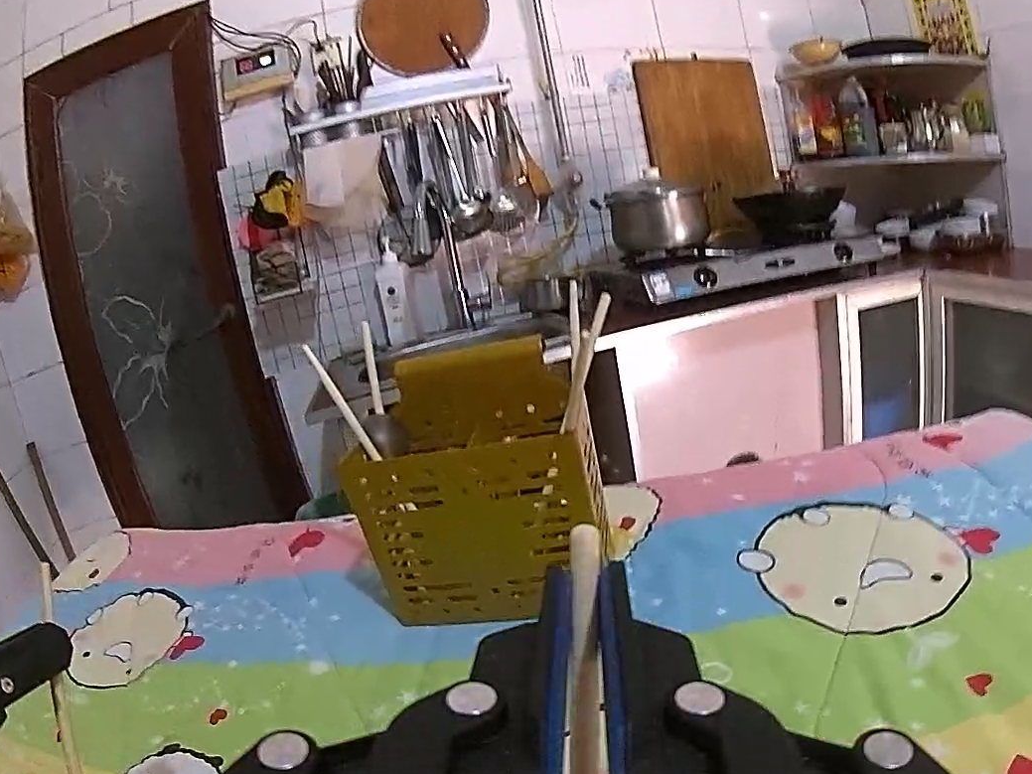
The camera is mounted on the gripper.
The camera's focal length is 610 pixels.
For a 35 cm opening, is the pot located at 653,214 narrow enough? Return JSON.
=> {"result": true}
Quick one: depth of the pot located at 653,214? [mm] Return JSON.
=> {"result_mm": 1370}
